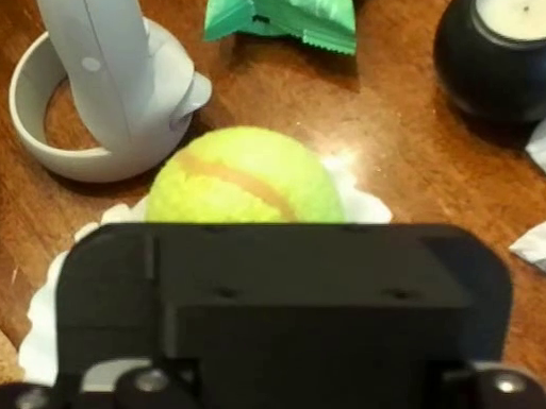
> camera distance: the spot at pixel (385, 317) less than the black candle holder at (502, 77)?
Yes.
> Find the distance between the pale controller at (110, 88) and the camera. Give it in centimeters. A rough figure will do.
34 cm from the camera.
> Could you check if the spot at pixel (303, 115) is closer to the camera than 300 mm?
No.
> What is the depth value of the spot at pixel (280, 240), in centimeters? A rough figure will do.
That's 16 cm.
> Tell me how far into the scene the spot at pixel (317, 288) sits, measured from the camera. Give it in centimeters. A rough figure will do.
I'd say 14 cm.
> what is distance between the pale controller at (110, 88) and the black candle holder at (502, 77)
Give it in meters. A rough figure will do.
0.16 m
